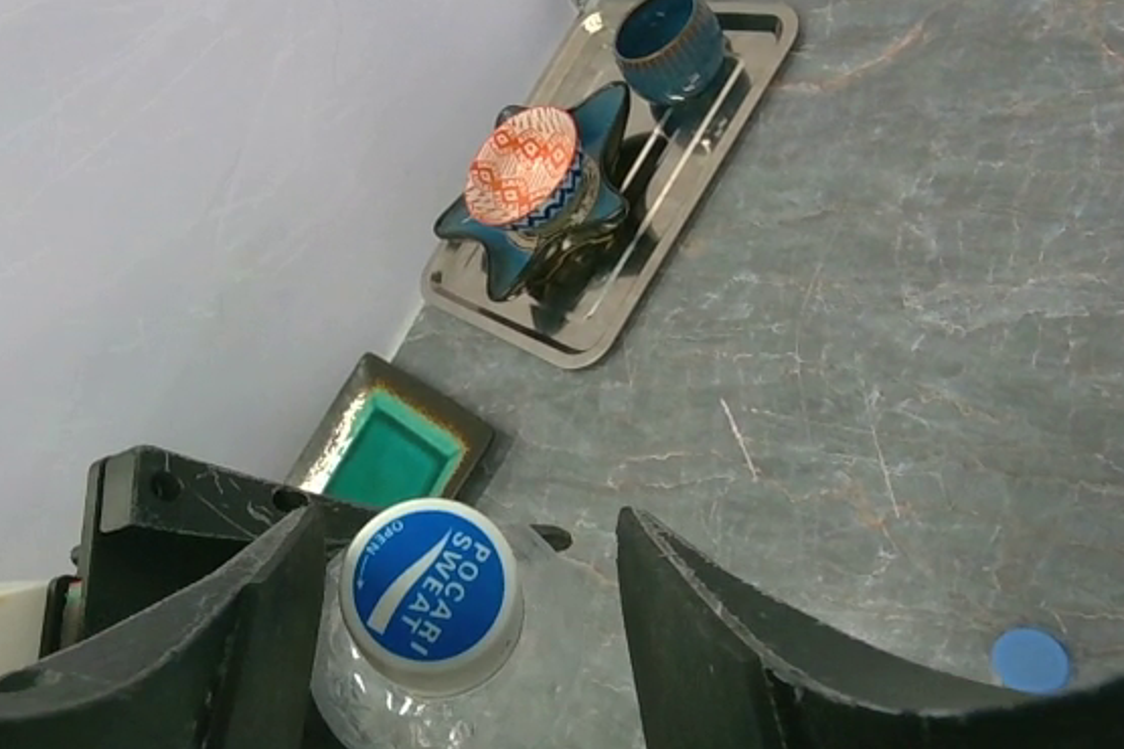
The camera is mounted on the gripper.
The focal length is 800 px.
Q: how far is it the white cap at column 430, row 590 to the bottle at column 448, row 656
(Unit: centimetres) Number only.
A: 1
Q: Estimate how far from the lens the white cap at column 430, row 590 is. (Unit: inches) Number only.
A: 5
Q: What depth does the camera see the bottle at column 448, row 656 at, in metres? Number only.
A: 0.12
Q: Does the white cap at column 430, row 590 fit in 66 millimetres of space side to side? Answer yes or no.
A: yes
